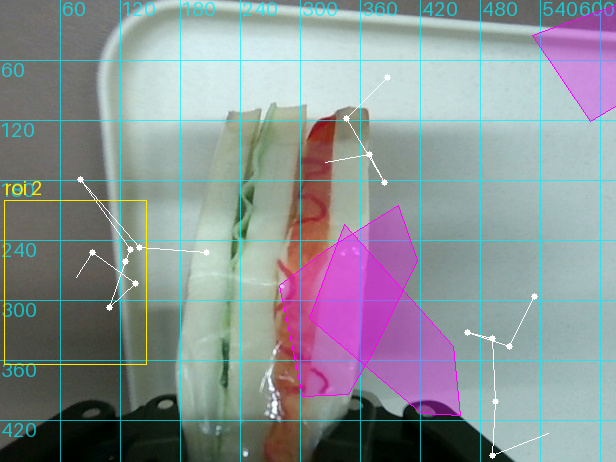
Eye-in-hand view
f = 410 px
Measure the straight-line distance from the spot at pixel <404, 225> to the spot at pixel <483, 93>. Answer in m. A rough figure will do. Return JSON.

{"estimate_m": 0.07}

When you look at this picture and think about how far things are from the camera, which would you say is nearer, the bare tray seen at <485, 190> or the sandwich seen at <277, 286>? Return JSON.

{"estimate": "sandwich"}

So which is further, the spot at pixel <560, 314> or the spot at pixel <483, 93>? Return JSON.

{"estimate": "spot at pixel <560, 314>"}

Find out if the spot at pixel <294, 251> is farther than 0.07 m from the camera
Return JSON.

{"estimate": true}

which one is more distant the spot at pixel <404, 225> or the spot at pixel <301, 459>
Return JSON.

{"estimate": "spot at pixel <404, 225>"}

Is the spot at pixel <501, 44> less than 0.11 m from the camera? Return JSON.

{"estimate": false}

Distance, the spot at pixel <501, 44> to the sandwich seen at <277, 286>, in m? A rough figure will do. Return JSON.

{"estimate_m": 0.14}

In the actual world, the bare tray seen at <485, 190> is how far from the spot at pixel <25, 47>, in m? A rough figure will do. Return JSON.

{"estimate_m": 0.20}

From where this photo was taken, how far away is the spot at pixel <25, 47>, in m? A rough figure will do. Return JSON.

{"estimate_m": 0.16}

